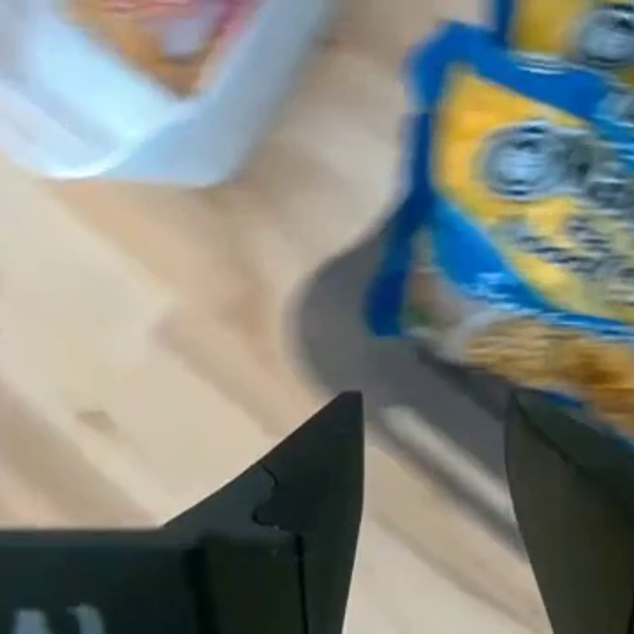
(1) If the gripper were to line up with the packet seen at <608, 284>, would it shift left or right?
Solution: The lateral correction needed for the packet seen at <608, 284> is to the right.
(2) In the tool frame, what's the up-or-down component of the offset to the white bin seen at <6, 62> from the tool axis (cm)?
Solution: The up/down offset of the white bin seen at <6, 62> from the tool axis, in the gripper's own frame, is 7.5 cm up.
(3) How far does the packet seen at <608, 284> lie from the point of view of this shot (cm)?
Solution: The packet seen at <608, 284> lies at roughly 15.3 cm from the camera.
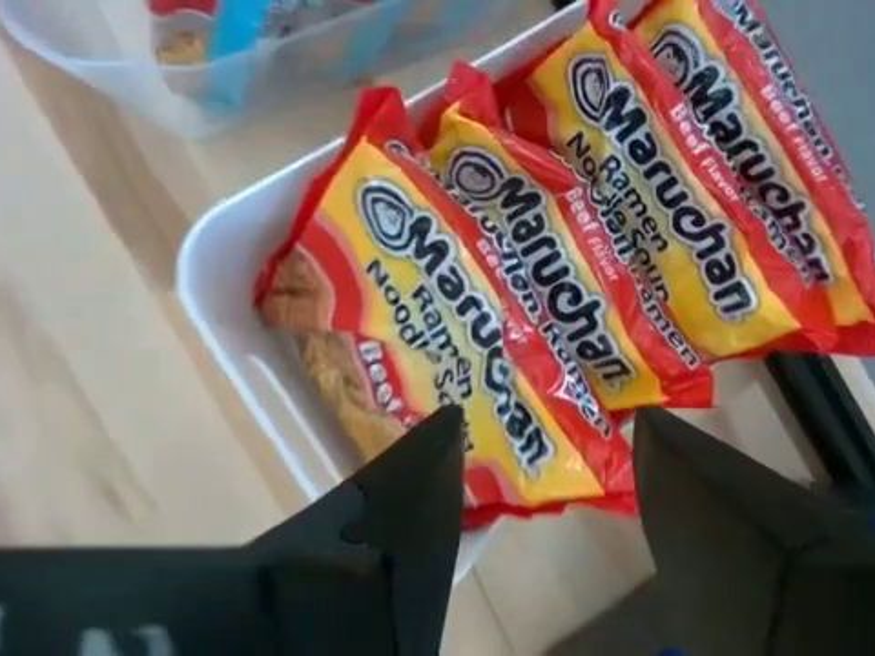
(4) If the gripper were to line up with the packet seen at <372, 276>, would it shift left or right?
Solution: The lateral correction needed for the packet seen at <372, 276> is to the left.
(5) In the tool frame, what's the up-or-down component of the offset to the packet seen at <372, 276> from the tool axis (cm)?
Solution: The up/down offset of the packet seen at <372, 276> from the tool axis, in the gripper's own frame, is 0.8 cm up.
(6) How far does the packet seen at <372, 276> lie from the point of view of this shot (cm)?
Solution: The packet seen at <372, 276> lies at roughly 17.9 cm from the camera.
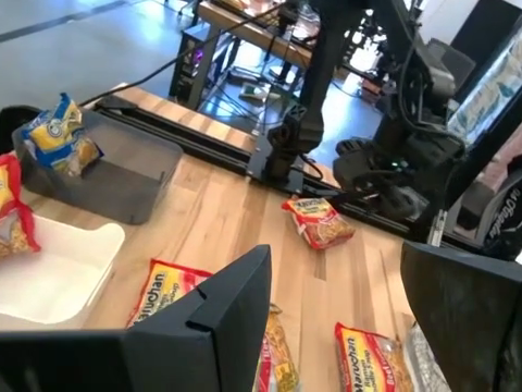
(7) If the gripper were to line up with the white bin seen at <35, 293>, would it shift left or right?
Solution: The lateral correction needed for the white bin seen at <35, 293> is to the left.
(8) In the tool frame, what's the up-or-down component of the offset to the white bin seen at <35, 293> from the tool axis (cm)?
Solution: The up/down offset of the white bin seen at <35, 293> from the tool axis, in the gripper's own frame, is 17.6 cm down.
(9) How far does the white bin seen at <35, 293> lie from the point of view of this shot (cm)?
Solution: The white bin seen at <35, 293> lies at roughly 38.9 cm from the camera.
